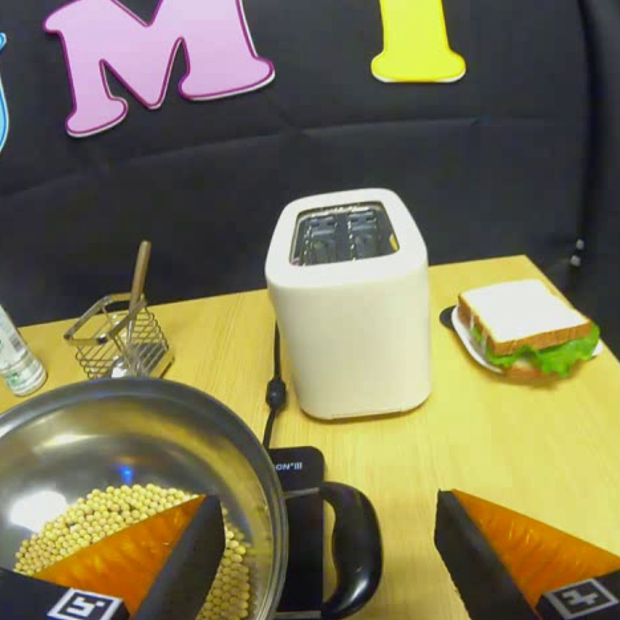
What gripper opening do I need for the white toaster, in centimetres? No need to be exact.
11 cm
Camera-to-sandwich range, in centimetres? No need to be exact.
34 cm
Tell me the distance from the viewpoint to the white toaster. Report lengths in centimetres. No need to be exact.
31 cm
